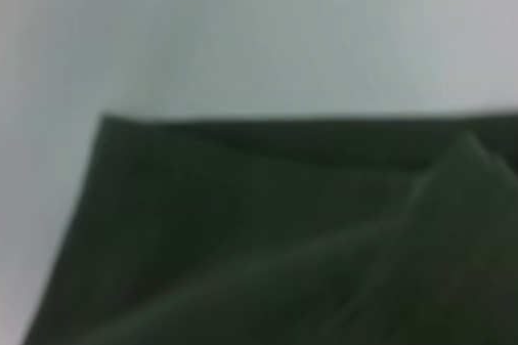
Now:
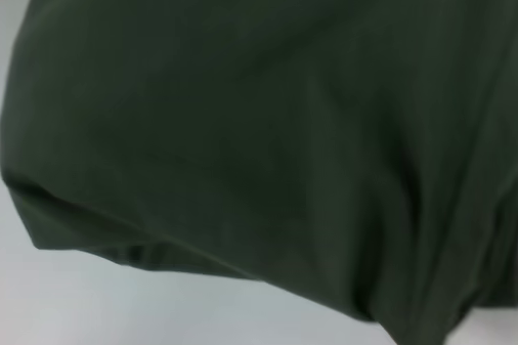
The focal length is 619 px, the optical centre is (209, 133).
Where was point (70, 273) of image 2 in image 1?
out of view
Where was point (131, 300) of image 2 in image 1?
out of view
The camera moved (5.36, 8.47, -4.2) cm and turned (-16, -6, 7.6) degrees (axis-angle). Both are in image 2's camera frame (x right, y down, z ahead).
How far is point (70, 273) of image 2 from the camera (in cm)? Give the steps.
Same point in image 1: out of view, so can't triangulate
Estimated depth ≈ 36.4 cm
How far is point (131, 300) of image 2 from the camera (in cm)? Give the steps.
Same point in image 1: out of view, so can't triangulate
Estimated depth ≈ 34.1 cm
